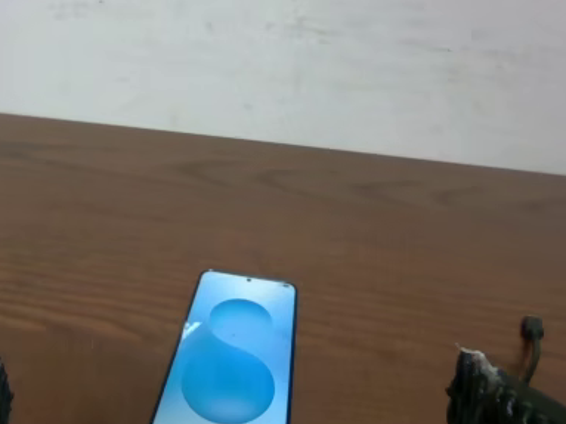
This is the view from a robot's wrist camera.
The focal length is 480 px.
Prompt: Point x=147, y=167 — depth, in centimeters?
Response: 50.6 centimeters

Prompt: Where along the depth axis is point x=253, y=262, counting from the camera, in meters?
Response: 0.397 meters

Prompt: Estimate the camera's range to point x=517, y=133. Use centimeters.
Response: 64.5 centimeters

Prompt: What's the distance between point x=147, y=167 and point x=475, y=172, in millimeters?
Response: 414 millimeters

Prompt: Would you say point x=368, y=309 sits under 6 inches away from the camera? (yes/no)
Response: no

